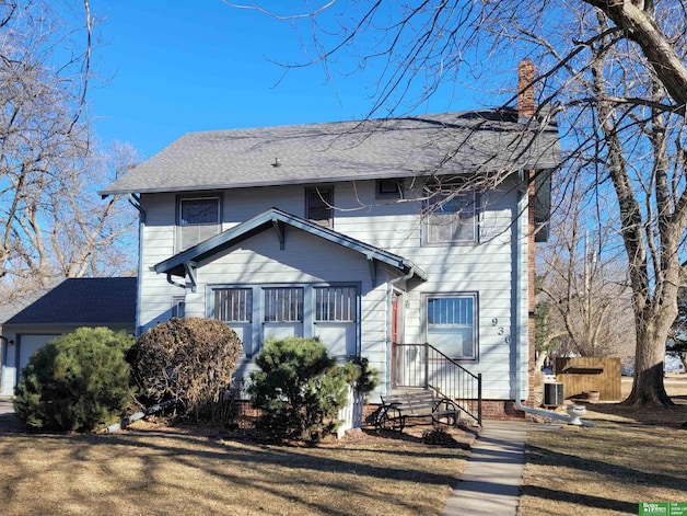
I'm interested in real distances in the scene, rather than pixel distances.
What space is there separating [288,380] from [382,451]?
6.05 feet

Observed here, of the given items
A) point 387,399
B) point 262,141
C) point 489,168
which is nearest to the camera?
point 489,168

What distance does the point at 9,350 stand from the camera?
81.0ft

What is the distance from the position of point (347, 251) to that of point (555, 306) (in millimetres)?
23492

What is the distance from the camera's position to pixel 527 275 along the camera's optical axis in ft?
49.3

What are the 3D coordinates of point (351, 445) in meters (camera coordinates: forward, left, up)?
(10.88, -0.13, -3.00)

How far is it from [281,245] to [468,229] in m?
4.37

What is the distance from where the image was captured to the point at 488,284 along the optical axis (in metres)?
15.1

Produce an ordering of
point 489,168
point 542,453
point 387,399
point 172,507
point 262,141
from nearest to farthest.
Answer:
point 172,507
point 489,168
point 542,453
point 387,399
point 262,141

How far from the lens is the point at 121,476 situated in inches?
314

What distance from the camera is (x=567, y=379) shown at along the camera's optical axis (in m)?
23.0

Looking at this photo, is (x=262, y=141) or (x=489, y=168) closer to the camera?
(x=489, y=168)

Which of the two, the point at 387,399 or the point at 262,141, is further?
the point at 262,141

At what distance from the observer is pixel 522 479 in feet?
27.6

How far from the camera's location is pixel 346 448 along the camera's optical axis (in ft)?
34.4

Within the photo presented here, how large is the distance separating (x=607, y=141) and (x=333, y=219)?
9.00 metres

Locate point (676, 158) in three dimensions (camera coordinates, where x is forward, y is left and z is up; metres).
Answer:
(9.34, -4.59, 1.37)

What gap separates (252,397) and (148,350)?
254 centimetres

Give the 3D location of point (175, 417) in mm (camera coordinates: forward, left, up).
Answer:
(12615, 3132, -2978)

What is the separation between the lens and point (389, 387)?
43.7 ft

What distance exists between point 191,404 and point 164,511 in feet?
19.8

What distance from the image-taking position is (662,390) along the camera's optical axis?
63.3ft

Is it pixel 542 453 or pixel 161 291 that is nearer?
pixel 542 453
